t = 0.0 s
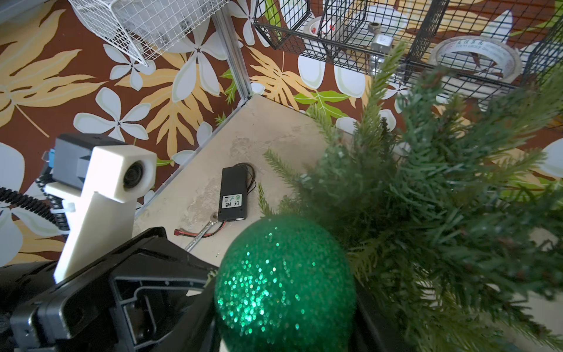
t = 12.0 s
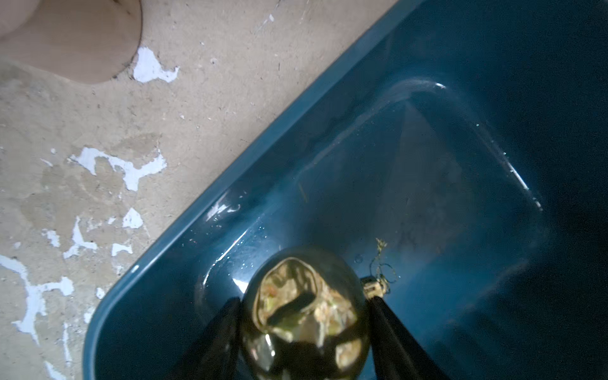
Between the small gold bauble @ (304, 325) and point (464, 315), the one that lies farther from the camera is point (464, 315).
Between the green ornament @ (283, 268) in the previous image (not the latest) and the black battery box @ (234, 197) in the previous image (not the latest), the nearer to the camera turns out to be the green ornament.
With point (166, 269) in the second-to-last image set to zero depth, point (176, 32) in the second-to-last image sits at 19.8 cm.
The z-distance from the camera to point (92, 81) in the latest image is 14.0 cm.
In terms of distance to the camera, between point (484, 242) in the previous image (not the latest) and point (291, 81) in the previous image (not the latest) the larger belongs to point (291, 81) in the previous image (not the latest).
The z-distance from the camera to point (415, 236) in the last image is 13.9 cm.
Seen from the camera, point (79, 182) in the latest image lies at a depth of 15.1 cm.
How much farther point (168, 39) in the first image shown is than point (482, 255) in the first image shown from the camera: 23.4 cm.
